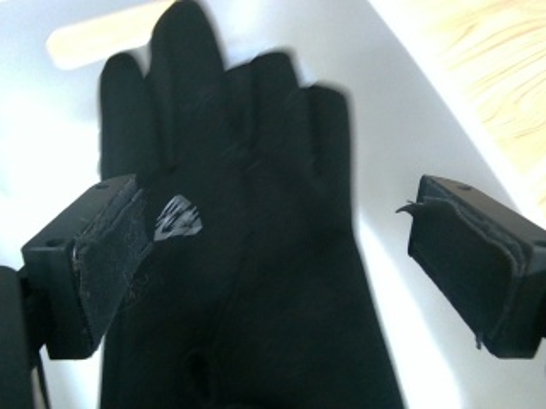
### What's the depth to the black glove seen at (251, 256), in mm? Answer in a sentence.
The camera is separated from the black glove seen at (251, 256) by 215 mm.

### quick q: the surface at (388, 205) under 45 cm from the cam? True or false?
true

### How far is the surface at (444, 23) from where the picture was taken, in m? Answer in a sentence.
The camera is separated from the surface at (444, 23) by 0.297 m.

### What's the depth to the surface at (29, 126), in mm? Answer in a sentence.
The camera sees the surface at (29, 126) at a depth of 215 mm.

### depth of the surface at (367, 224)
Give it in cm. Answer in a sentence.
Relative to the camera, the surface at (367, 224) sits at a depth of 23.6 cm.

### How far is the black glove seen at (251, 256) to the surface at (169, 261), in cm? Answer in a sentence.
In the real scene, the black glove seen at (251, 256) and the surface at (169, 261) are separated by 4.6 cm, point to point.

